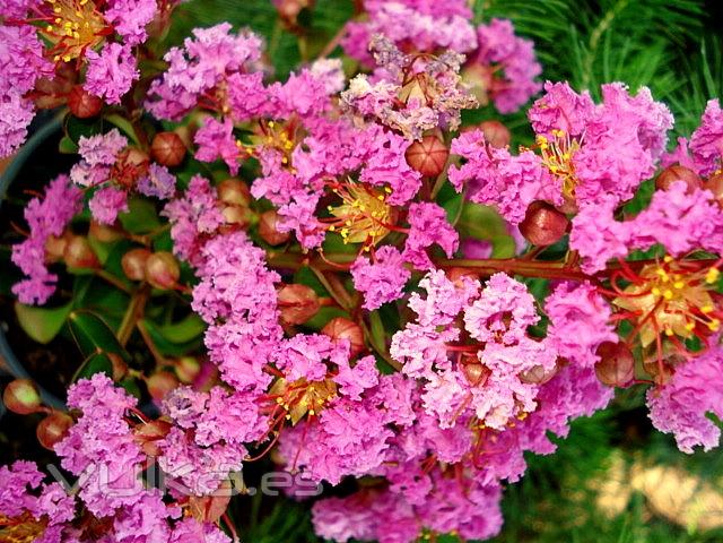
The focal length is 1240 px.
- Say the depth of the green leaf at <94, 344>. (Unit: centimeters)
- Approx. 23.8 cm
- What's farther from the viewpoint: the seed pod at <543, 224> or the pink flower at <41, 232>?
- The pink flower
- Judging by the image, how wide do you think the flower center at <673, 300> is (centimeters)?
- Approx. 1.7 cm
- For this image, determine the depth of the flower center at <673, 300>. (Unit: centimeters)
- Approx. 19.9 cm
- Length of the crape myrtle blossom at <569, 153> (longest side) (centimeters)?
- Approx. 3.8 cm
- For this image, determine the depth of the crape myrtle blossom at <569, 153>. (Unit: centimeters)
- Approx. 21.4 cm
